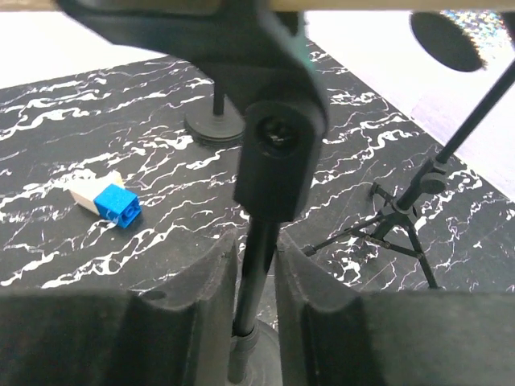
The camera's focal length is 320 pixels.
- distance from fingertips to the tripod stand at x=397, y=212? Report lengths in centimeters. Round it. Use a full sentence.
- The distance separating the tripod stand at x=397, y=212 from the fingertips is 25 cm.
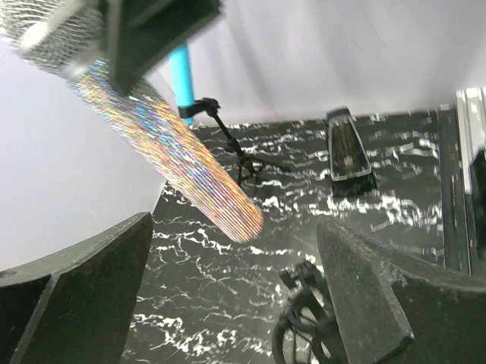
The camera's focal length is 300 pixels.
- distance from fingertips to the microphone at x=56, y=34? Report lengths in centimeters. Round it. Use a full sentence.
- The distance separating the microphone at x=56, y=34 from the fingertips is 13 cm.
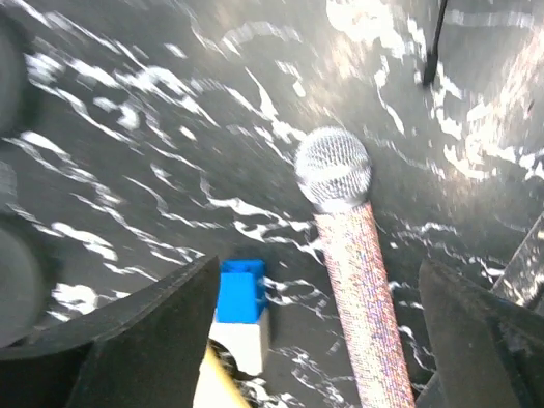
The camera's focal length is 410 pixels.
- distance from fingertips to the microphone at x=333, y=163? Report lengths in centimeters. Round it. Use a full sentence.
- The distance separating the microphone at x=333, y=163 from the fingertips is 11 cm.
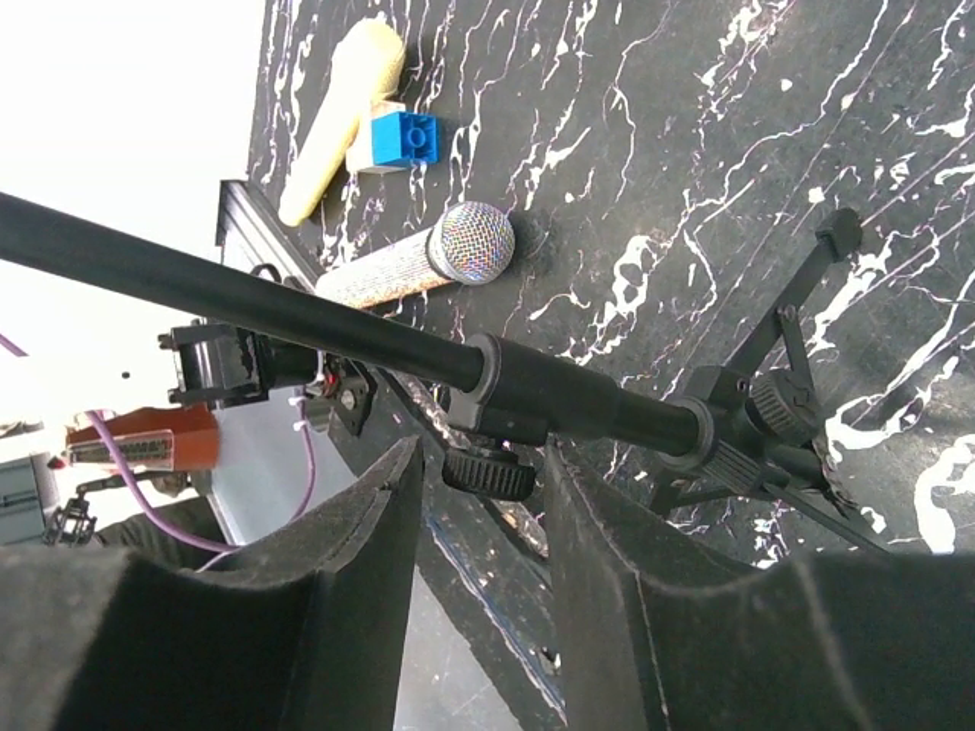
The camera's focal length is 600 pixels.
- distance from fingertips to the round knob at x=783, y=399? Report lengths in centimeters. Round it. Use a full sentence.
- The distance separating the round knob at x=783, y=399 from the fingertips is 10 cm.
